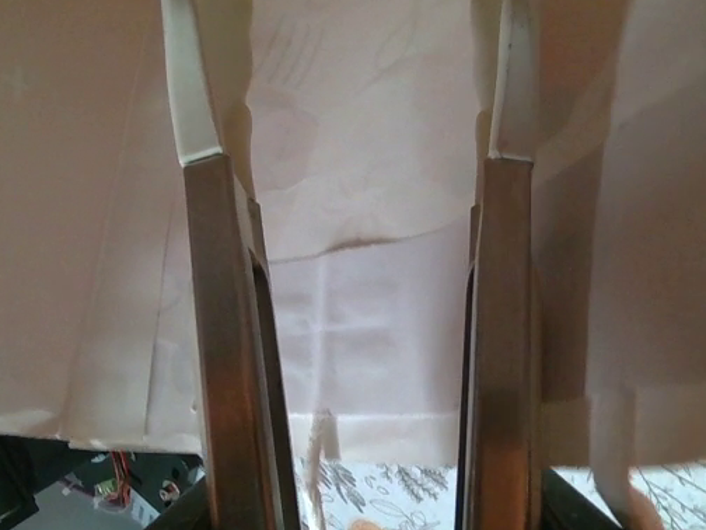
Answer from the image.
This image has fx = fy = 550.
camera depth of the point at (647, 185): 160 millimetres
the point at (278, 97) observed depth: 249 millimetres
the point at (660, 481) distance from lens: 207 millimetres
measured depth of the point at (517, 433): 77 millimetres
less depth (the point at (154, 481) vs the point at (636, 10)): the point at (636, 10)
